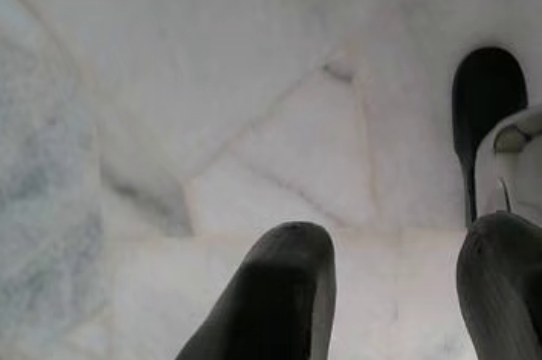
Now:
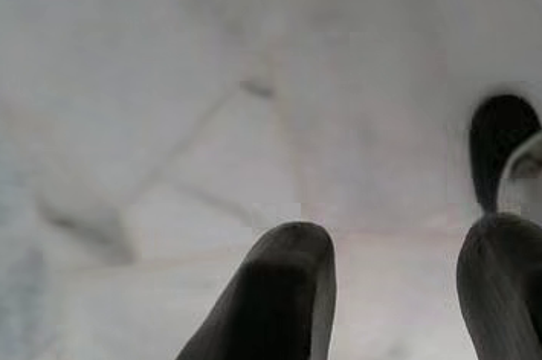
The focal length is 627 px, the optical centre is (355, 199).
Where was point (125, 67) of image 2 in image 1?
[205, 41]
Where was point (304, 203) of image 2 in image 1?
[373, 193]
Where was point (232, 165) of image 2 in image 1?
[303, 147]
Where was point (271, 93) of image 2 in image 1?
[350, 79]
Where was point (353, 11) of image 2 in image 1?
[440, 4]
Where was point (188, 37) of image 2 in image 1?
[272, 16]
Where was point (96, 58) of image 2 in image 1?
[177, 30]
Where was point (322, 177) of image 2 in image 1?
[392, 167]
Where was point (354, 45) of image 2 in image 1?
[438, 38]
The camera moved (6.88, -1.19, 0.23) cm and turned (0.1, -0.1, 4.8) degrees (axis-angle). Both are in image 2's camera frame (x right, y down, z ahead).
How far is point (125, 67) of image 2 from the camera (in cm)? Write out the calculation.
Match in image 1: (205, 41)
Lens distortion: small
Corrected for the turn = (205, 41) rotated by (-0.1, 0.1, -4.8) degrees = (194, 55)
Disparity in x = 194 − 125 = 69 px
Pixels from centre = 194 − 355 = -161 px
Depth = (focal length × move right − pixels from centre × move ahead) / disparity = (627 × 6.88 − (-161) × 0.23) / 69 = (4313.76 − (-37.03)) / 69 = 4350.79 / 69 = 63.1 cm
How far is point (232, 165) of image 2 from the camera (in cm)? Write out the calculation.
Match in image 1: (303, 147)
Lens distortion: small
Corrected for the turn = (303, 147) rotated by (-0.1, 0.1, -4.8) degrees = (300, 153)
Disparity in x = 300 − 232 = 68 px
Pixels from centre = 300 − 355 = -55 px
Depth = (focal length × move right − pixels from centre × move ahead) / disparity = (627 × 6.88 − (-55) × 0.23) / 68 = (4313.76 − (-12.65)) / 68 = 4326.41 / 68 = 63.6 cm
